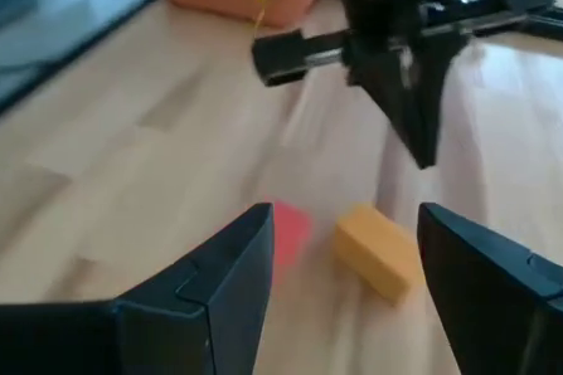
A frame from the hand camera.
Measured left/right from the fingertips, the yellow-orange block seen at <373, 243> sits 2.6 cm to the right.
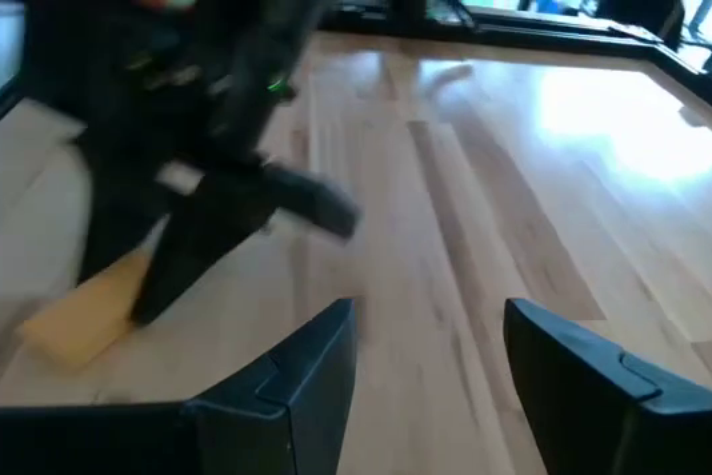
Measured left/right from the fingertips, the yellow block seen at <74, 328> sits 15.6 cm to the left.
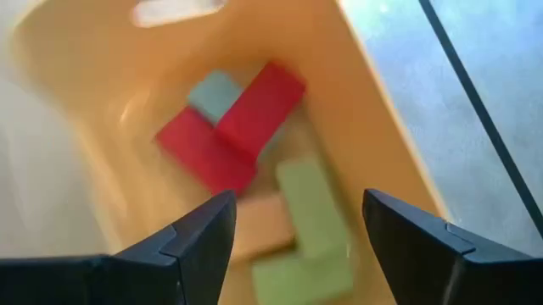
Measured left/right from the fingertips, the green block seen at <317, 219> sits 1.4 cm to the right.
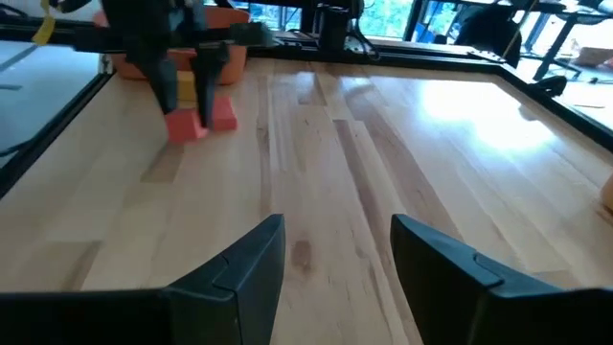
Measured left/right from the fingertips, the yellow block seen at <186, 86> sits 17.9 cm to the left.
